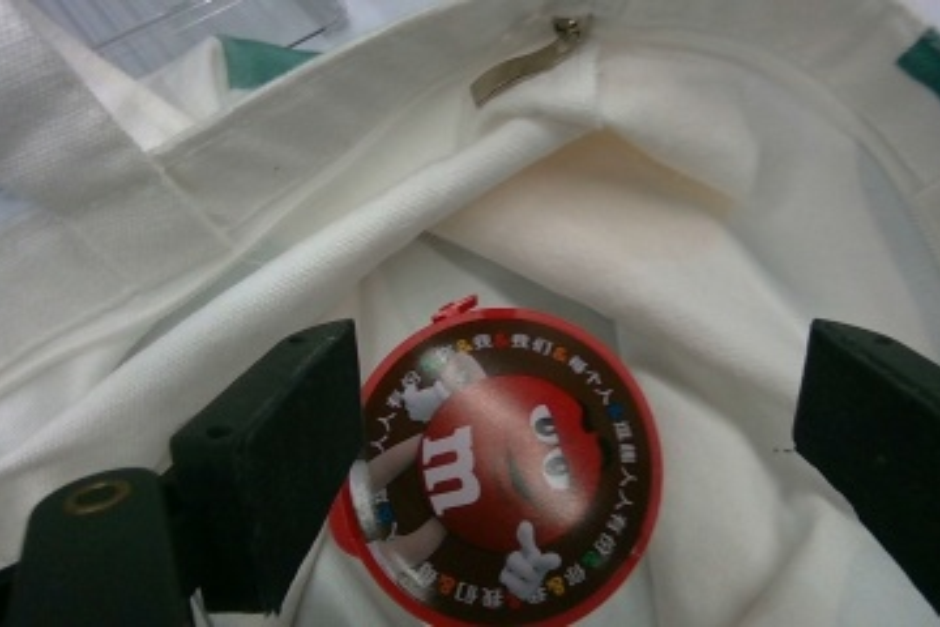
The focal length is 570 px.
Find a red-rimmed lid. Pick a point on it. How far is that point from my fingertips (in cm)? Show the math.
Where the fingertips would meet: at (576, 346), depth ≈ 11.2 cm
Red-rimmed lid: at (497, 508), depth ≈ 10.6 cm
Forward = object depth - fingertip depth = 10.6 - 11.2 = -0.6 cm
Right of the fingertips ≈ -1.5 cm
Down from the fingertips ≈ 3.0 cm
Total distance = sqrt(forward^2 + right^2 + down^2) = sqrt((-0.6)^2 + (-1.5)^2 + 3.0^2) = 3.4 cm
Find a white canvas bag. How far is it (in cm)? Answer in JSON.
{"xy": [761, 171], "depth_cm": 17.2}
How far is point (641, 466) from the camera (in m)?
0.113
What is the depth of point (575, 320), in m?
0.193
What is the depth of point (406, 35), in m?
0.128
